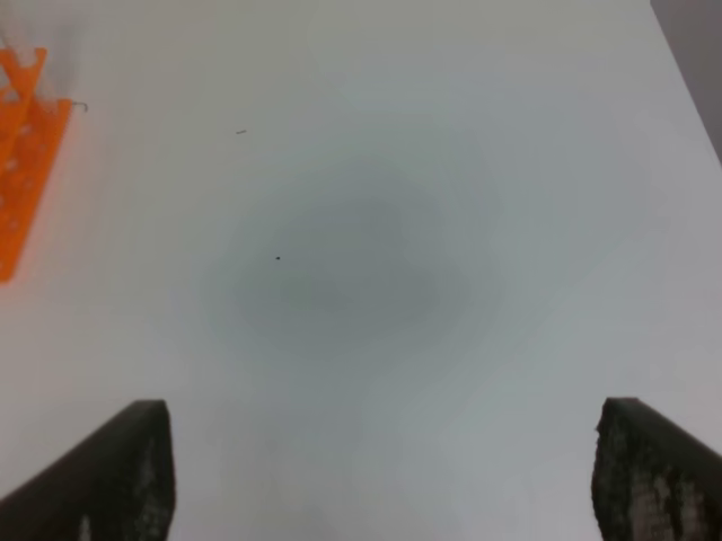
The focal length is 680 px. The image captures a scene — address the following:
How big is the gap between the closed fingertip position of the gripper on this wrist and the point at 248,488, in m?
0.26

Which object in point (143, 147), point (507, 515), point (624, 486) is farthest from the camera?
point (143, 147)

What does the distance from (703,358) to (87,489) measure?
1.289 ft

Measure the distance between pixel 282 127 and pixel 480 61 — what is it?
17.3 cm

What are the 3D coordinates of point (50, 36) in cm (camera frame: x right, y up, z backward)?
(-26.2, 20.3, -58.4)

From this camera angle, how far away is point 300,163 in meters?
0.49

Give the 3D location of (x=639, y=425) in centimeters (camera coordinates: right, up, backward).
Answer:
(4.3, -2.3, -10.4)

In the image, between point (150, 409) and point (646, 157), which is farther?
point (646, 157)

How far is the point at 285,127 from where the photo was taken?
51.7 cm

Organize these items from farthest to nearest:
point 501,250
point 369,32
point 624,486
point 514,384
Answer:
point 369,32
point 501,250
point 514,384
point 624,486

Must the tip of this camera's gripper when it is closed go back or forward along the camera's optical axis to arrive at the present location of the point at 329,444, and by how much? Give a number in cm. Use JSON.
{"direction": "forward", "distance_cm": 25.5}

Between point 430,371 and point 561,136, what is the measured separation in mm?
220

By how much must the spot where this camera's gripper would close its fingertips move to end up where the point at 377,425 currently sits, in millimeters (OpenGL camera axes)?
(6, -54, -261)

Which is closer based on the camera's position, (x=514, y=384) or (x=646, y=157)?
(x=514, y=384)

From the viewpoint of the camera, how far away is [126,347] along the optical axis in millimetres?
412

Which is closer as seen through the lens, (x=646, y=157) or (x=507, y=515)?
(x=507, y=515)

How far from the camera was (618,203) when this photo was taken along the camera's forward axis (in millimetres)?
469

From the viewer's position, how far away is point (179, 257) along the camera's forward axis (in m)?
0.45

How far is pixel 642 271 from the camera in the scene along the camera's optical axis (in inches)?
17.20

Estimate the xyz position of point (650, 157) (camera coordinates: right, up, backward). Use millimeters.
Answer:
(210, 85, -493)

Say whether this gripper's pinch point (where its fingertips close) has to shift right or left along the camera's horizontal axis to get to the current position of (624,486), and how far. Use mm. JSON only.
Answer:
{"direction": "right", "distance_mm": 37}

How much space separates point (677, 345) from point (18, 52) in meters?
0.47

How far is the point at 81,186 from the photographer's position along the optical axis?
1.596 feet

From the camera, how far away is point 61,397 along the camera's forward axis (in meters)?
0.40

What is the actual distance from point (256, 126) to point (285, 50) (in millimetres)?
92

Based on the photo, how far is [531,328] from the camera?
0.41m

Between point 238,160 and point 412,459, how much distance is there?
9.97 inches
